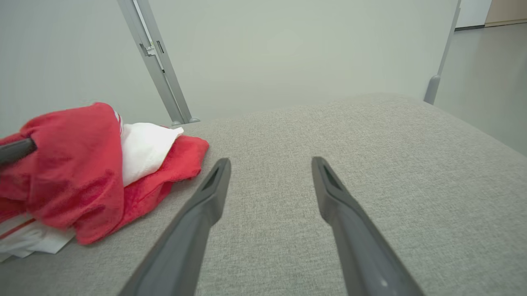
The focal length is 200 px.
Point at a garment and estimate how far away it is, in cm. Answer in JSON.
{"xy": [61, 184], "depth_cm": 16.4}
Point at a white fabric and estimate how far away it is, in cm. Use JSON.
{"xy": [147, 139], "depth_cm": 24.3}
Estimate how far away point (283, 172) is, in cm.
24.3
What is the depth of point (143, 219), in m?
0.21
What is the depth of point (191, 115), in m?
0.74
